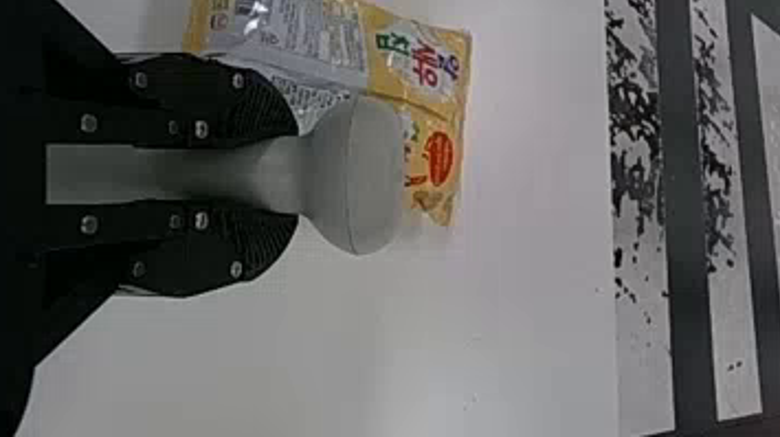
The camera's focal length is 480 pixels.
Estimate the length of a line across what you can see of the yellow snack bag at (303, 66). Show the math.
Real size: about 22.6 cm
Edges: (189, 19), (461, 132)
Size in the image = sqrt((461 - 189)^2 + (132 - 19)^2) = 295 px
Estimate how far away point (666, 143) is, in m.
2.132
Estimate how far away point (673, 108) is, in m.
2.217
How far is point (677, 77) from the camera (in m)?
2.291
